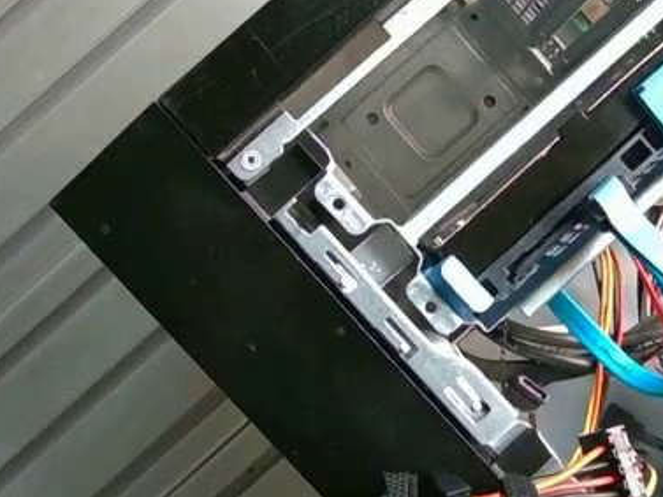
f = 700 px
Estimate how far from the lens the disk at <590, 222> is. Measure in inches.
7.0 inches or so.
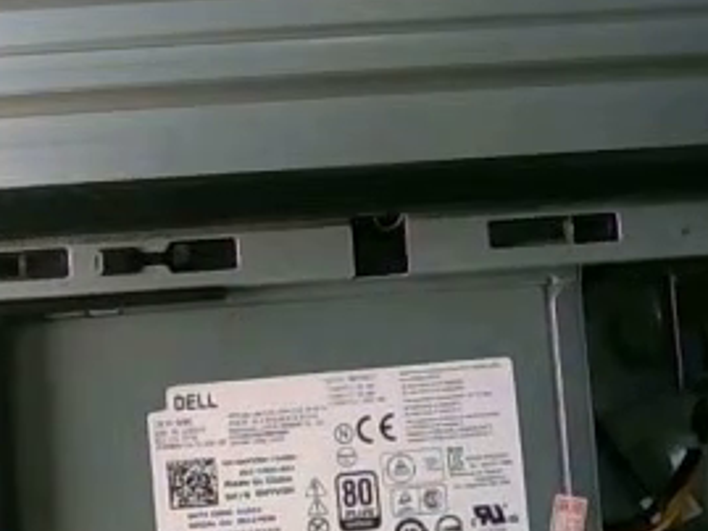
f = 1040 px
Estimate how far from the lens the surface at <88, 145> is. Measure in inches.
14.7 inches or so.
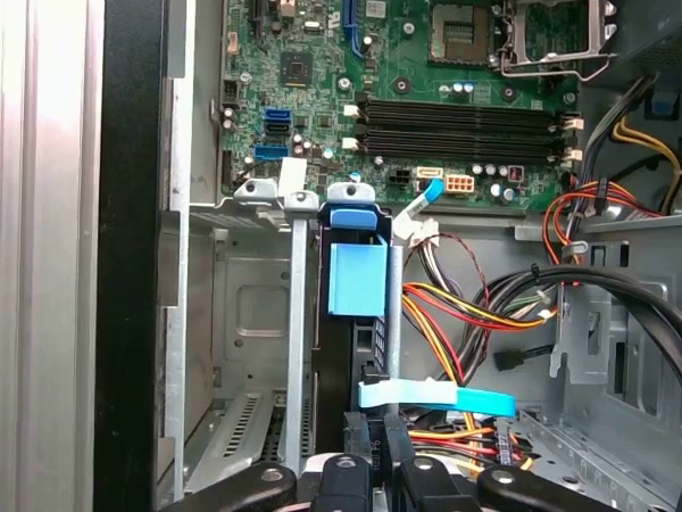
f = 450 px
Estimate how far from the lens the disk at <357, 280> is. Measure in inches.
6.4 inches or so.
